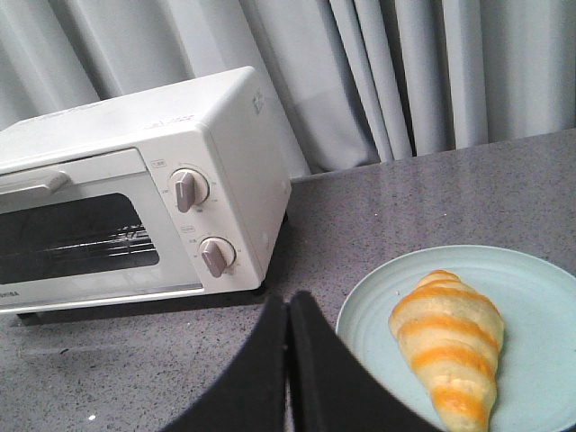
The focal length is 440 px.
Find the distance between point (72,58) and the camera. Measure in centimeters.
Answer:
Roughly 70.4 cm from the viewpoint.
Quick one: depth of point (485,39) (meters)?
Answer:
The depth is 0.607 m.
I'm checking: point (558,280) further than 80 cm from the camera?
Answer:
no
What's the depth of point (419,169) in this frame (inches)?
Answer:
Roughly 24.8 in from the viewpoint.
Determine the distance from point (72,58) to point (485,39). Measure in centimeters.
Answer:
My estimate is 61.9 cm.
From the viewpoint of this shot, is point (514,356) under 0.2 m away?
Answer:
no
